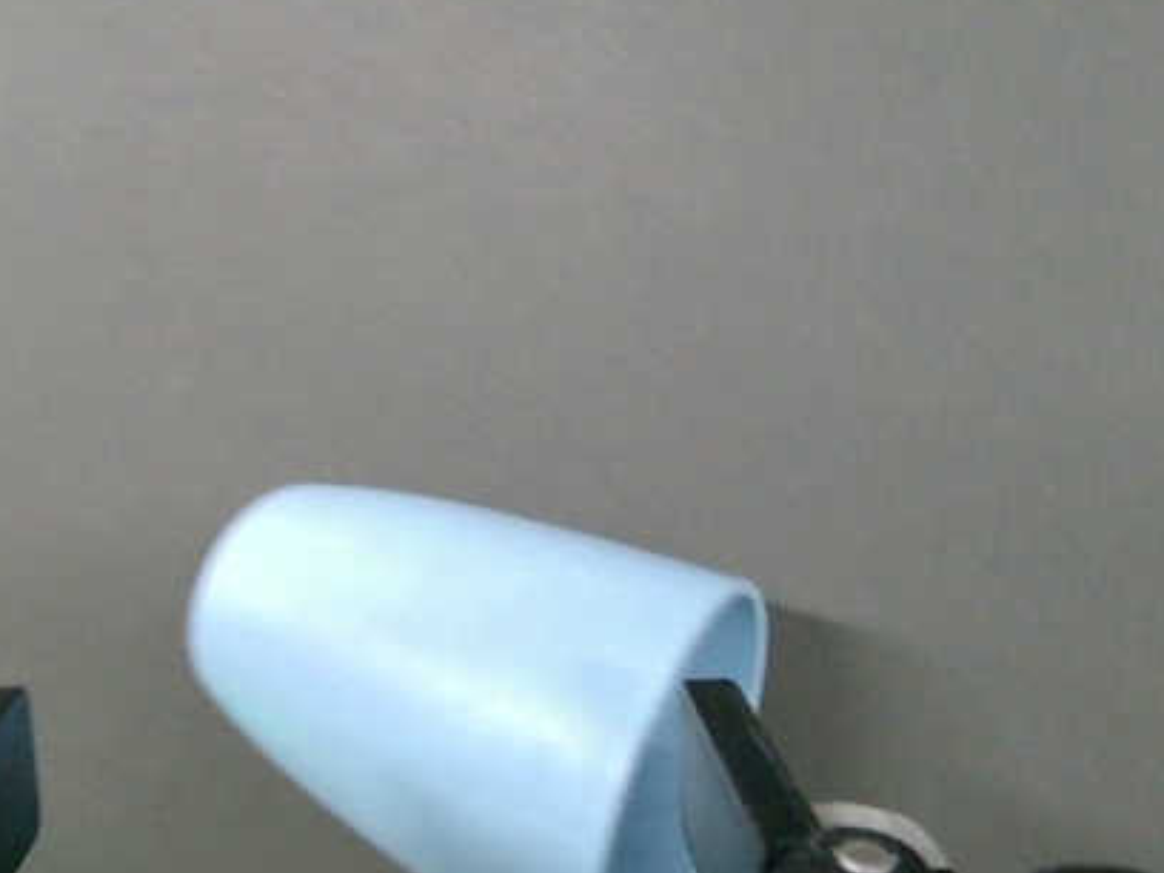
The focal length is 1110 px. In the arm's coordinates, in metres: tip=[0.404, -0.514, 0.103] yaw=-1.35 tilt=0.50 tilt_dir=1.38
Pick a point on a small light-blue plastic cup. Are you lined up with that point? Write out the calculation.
Small light-blue plastic cup: pixel (463, 674)
Going straight down, the gripper lands at: (435, 719)
Error right in the picture ≈ 0.005 m
Error up in the picture ≈ 0.007 m
Picture right, in the arm's axes = (cos(yaw), sin(yaw)) = (cos(-1.35), sin(-1.35)) = (0.219, -0.976)
Picture up, in the arm's axes = (-sin(yaw), cos(yaw)) = (0.976, 0.219)
Move = error right × picture right + error up × picture up = 0.005 × (0.219, -0.976) + 0.007 × (0.976, 0.219) = (0.008, -0.003) m
Target = tip + move = (0.404, -0.514) + (0.008, -0.003) = (0.412, -0.517) m
Length of the move = √(0.008² + (-0.003)²) = 0.009 m
Lined up (within 0.02 m)? 0.009 < 0.02, so yes
